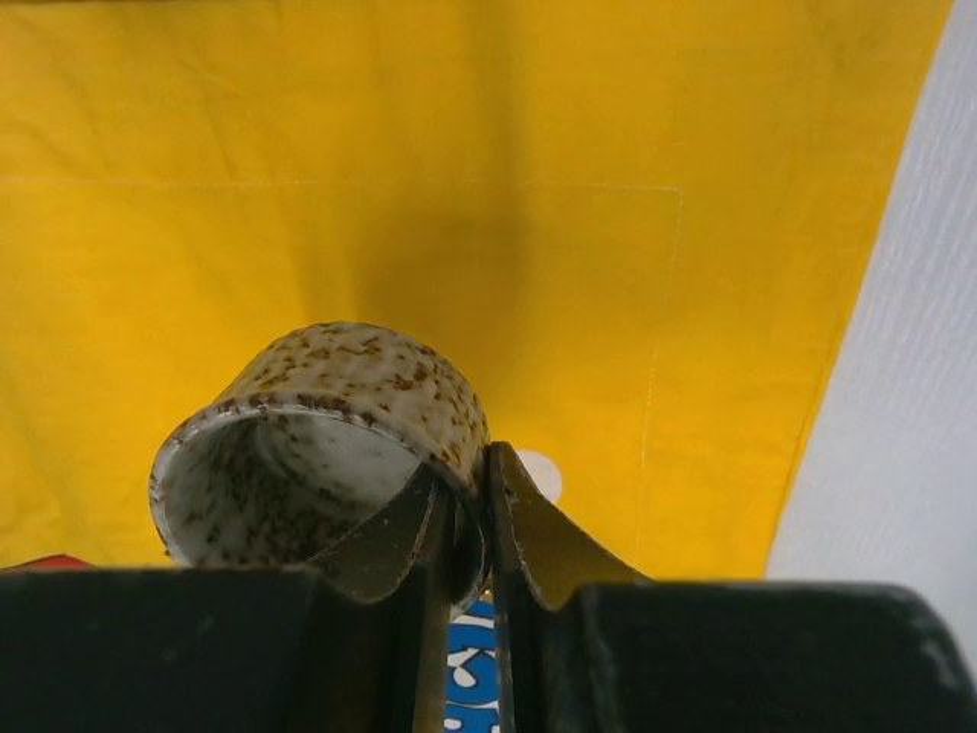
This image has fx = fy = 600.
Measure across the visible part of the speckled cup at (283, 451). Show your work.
True span: about 7.1 cm
Endpoints: (150, 503), (466, 381)
Span in pixels = sqrt((466 - 150)^2 + (503 - 381)^2) = 339 px
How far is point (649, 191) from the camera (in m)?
0.148
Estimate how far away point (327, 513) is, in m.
0.164
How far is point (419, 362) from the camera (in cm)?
13.1
